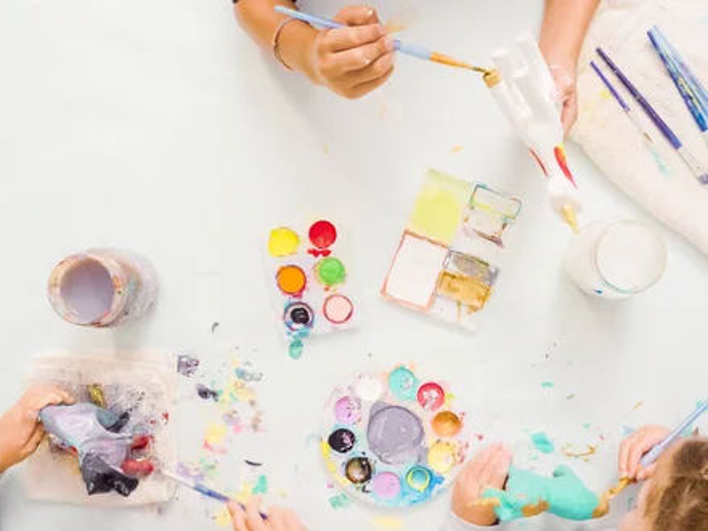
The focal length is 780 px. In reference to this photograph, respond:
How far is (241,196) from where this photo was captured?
909 millimetres

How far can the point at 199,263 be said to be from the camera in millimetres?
911

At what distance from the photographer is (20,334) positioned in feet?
3.05

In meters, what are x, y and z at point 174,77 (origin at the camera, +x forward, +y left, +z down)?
(0.93, 0.21, -0.22)

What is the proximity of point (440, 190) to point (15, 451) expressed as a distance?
21.8 inches

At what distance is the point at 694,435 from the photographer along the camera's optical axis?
2.72ft

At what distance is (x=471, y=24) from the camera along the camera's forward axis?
0.90 meters

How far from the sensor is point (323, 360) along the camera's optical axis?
0.89 m

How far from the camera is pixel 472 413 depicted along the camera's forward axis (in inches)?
34.5

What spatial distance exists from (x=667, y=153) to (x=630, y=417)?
0.31 meters

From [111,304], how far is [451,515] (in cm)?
44

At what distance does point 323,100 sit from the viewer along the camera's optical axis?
0.91m

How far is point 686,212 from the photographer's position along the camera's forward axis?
86 cm

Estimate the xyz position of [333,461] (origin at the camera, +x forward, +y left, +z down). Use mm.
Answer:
(882, 23, 222)

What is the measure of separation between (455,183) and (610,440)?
1.13ft

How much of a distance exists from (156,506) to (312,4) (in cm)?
62

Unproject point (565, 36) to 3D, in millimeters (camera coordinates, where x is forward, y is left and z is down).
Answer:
(843, -233, -253)

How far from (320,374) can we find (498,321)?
0.21 m
